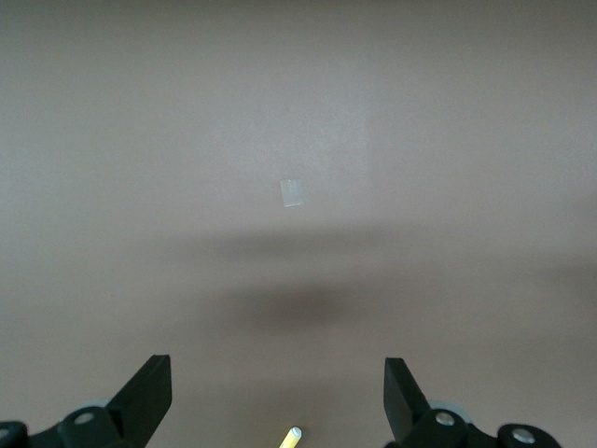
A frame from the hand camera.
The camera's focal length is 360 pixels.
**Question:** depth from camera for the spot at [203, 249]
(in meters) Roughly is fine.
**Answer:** 0.43 m

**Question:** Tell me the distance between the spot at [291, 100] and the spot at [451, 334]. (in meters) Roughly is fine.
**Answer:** 0.34 m

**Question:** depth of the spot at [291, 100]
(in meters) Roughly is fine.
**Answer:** 0.41 m

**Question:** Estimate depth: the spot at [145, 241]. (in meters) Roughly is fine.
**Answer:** 0.43 m

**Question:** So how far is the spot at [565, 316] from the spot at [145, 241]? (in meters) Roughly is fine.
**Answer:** 0.52 m

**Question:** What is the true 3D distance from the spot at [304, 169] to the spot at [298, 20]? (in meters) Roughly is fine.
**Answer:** 0.16 m

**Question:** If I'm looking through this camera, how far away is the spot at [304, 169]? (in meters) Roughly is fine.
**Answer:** 0.42 m

